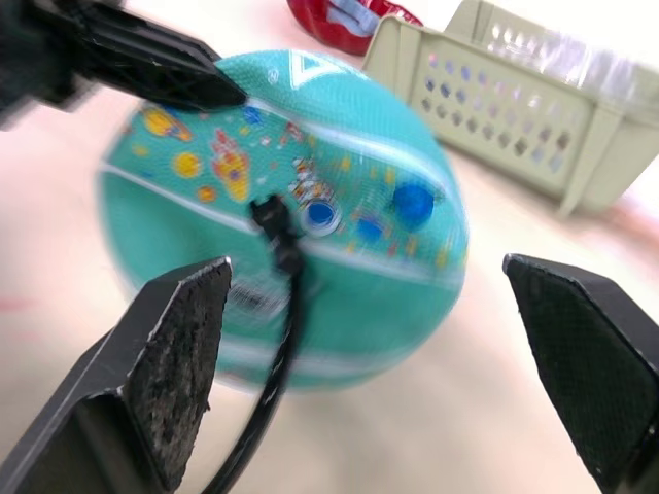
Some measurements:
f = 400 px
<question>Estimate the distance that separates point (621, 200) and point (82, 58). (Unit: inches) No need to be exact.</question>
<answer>Best guess: 18 inches.</answer>
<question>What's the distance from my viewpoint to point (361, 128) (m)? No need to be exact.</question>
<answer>About 0.15 meters.</answer>
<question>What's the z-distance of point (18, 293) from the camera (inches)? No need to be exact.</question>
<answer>Approximately 9 inches.</answer>
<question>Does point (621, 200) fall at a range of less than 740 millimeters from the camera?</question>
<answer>yes</answer>
